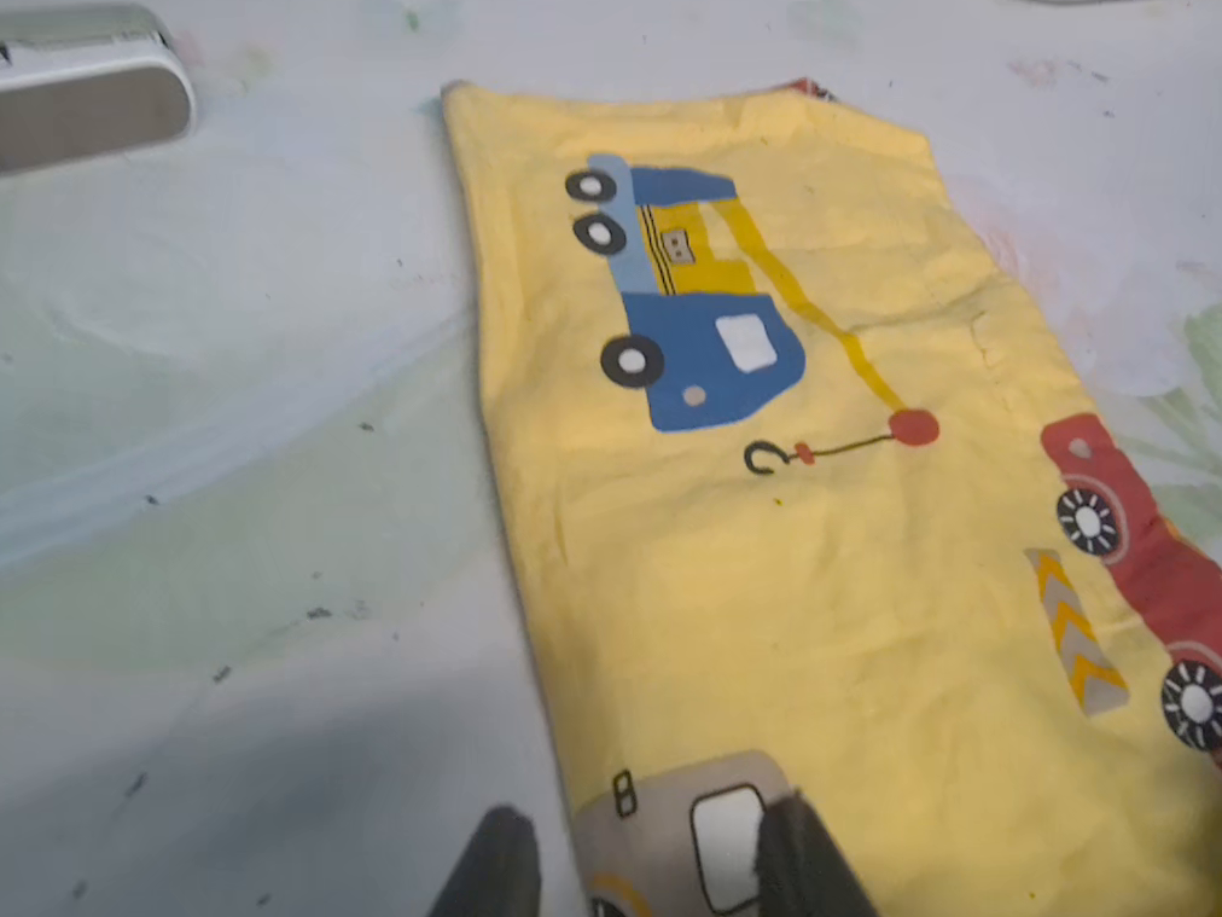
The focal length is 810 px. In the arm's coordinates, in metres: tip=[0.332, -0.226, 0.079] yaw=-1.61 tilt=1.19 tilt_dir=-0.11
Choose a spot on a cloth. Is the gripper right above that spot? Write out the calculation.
Cloth: at (860, 580)
Where the gripper would land: (578, 916)
Offset right in the picture ≈ 0.063 m
Offset up in the picture ≈ 0.063 m
Picture right, in the arm's axes = (cos(yaw), sin(yaw)) = (cos(-1.61), sin(-1.61)) = (-0.039, -0.999)
Picture up, in the arm's axes = (-sin(yaw), cos(yaw)) = (0.999, -0.039)
Move = offset right × picture right + offset up × picture up = 0.063 × (-0.039, -0.999) + 0.063 × (0.999, -0.039) = (0.060, -0.065) m
Goal = tip + move = (0.332, -0.226) + (0.060, -0.065) = (0.392, -0.291) m
Length of the move = √(0.060² + (-0.065)²) = 0.088 m
Lined up (within 0.02 m)? 0.088 ≥ 0.02, so no
